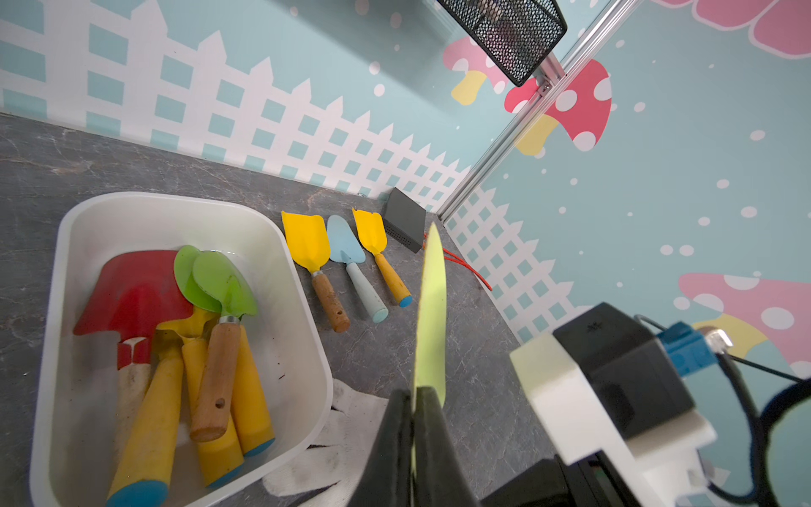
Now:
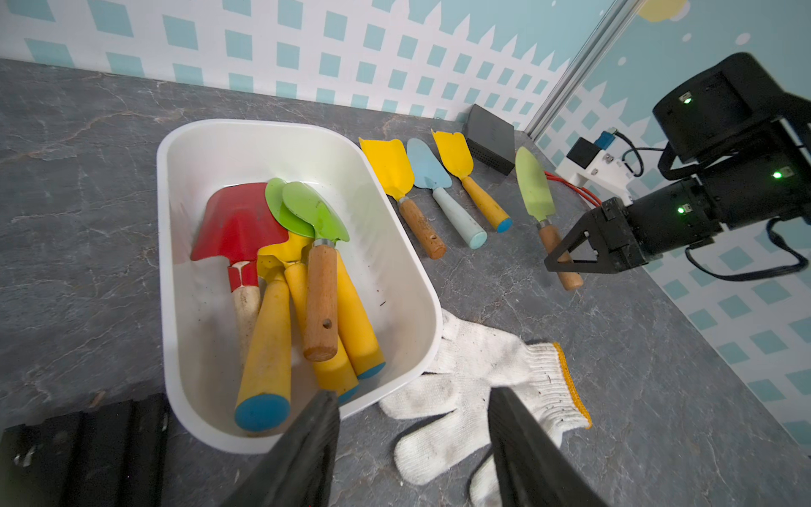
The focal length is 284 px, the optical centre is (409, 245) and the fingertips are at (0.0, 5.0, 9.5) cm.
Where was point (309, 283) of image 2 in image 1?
[207, 361]
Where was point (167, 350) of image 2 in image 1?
[37, 436]
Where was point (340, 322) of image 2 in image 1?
[234, 400]
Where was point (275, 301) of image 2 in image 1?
[166, 379]
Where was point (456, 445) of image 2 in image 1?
out of view
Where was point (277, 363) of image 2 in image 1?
[161, 447]
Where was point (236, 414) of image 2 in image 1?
[108, 504]
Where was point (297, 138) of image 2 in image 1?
[217, 213]
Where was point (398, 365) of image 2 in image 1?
[286, 440]
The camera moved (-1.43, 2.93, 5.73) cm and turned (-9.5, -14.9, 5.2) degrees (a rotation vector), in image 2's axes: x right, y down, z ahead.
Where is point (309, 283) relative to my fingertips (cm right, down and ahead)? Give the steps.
Match in image 1: (207, 361)
Lens distortion: small, but non-square pixels can throw off triangulation
Estimated depth ≈ 21.0 cm
Right of the camera ≈ -7.4 cm
Down from the camera ≈ 2.6 cm
From the fingertips = (right, down, depth) − fingertips = (-7.4, 2.6, 21.0) − (0.0, 5.0, 9.5) = (-7.4, -2.4, 11.5) cm
Is that point where the fingertips would close? no
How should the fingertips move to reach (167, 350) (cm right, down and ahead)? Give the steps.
Match in image 1: (37, 436)
Lens distortion: small
With the camera's turn undone = (37, 436) rotated by (9.5, 14.9, -5.2) degrees = (219, 362)
Shift in x = 219 − 167 = 52 px
Pixels from centre = 219 − 409 = -190 px
Depth = (focal length × move right − pixels from centre × move ahead) / shift = (284 × (-1.43) − (-190) × 5.73) / 52 = (-406.12 − (-1088.7)) / 52 = 682.58 / 52 = 13.1 cm
Right of the camera ≈ -11.2 cm
Down from the camera ≈ 4.6 cm
From the fingertips = (right, down, depth) − fingertips = (-11.2, 4.6, 13.1) − (0.0, 5.0, 9.5) = (-11.2, -0.4, 3.6) cm
Is that point where the fingertips would close? no
